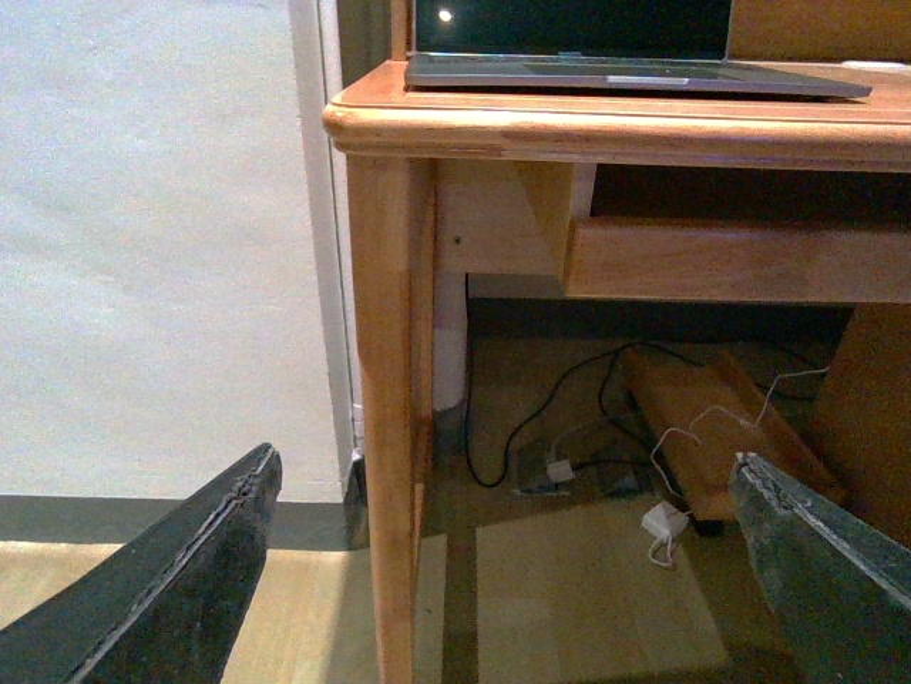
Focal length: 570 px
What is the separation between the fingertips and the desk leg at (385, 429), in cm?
34.6
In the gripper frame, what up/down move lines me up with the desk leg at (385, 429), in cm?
down by 20.3
